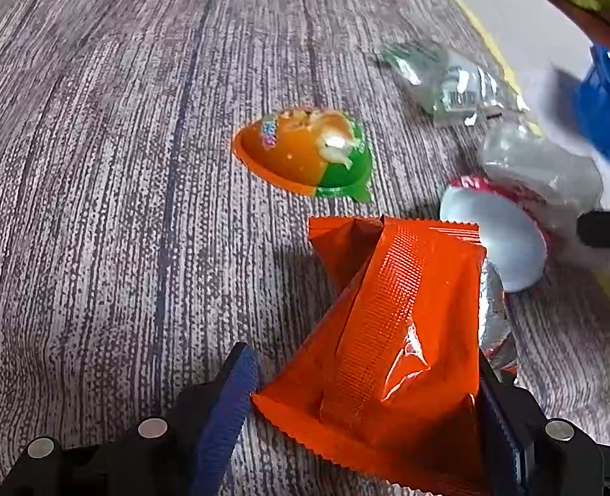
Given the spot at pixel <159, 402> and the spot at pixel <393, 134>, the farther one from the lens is the spot at pixel <393, 134>.
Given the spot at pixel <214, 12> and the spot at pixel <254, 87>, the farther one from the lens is the spot at pixel <214, 12>.
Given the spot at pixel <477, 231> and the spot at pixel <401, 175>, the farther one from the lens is the spot at pixel <401, 175>.
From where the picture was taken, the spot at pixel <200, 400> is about 3.5 inches away.
